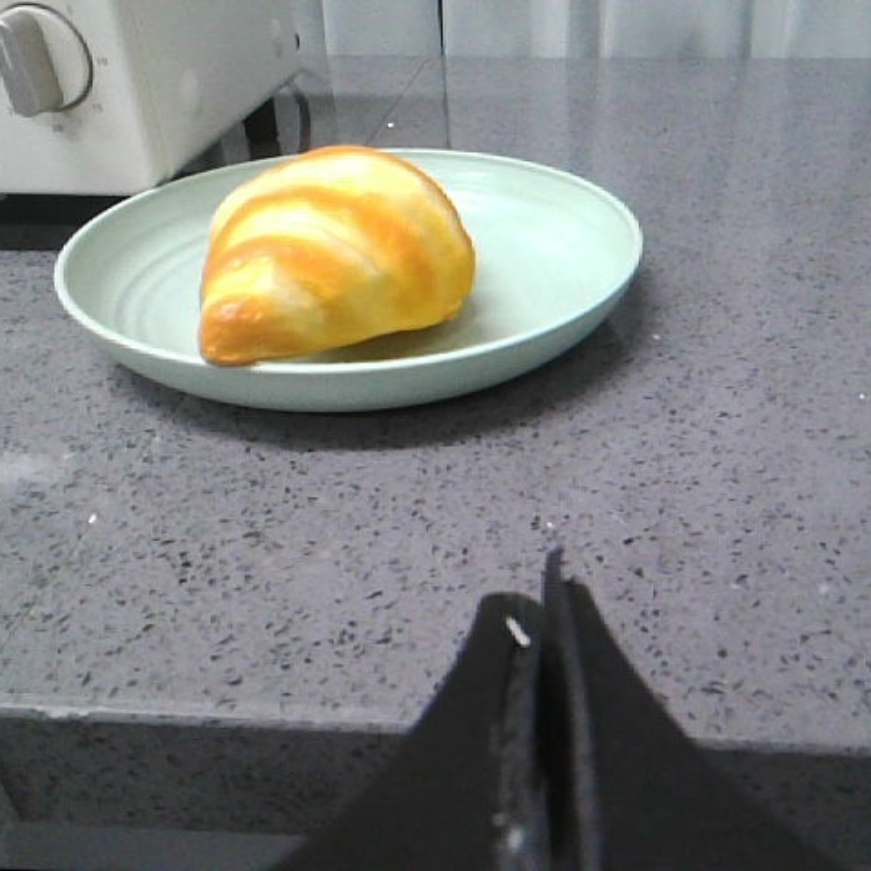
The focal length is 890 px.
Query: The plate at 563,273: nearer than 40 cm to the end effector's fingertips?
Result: Yes
